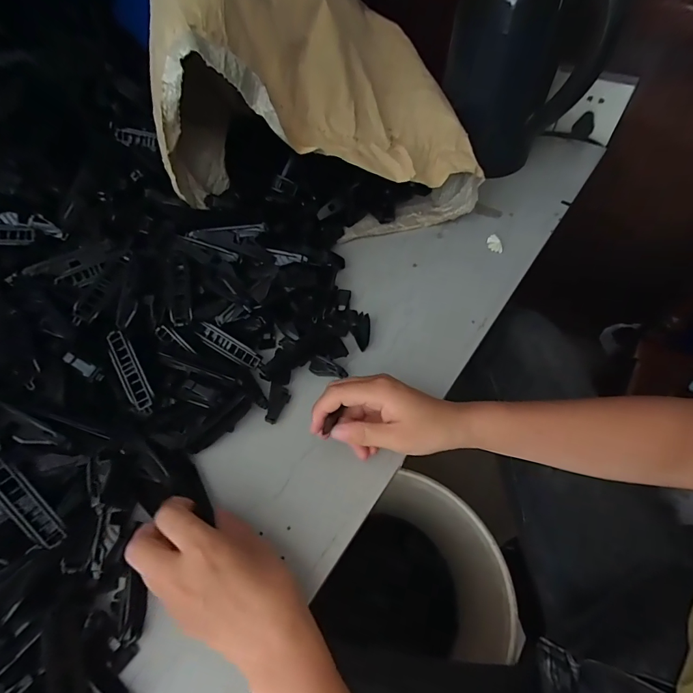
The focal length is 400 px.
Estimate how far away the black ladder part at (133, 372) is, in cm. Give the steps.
Opposite edges: (111, 331), (148, 413)
Real size ~ 7.8 cm
Size in pixels = sqrt((148 - 111)**2 + (413 - 331)**2) = 90 px
Depth = focal length * real size / size in pixels = 400 * 7.8 / 90 = 34.7 cm
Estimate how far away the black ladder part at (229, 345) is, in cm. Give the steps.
Opposite edges: (196, 326), (260, 366)
Real size ~ 7.4 cm
Size in pixels = sqrt((260 - 196)**2 + (366 - 326)**2) = 75 px
Depth = focal length * real size / size in pixels = 400 * 7.4 / 75 = 39.5 cm
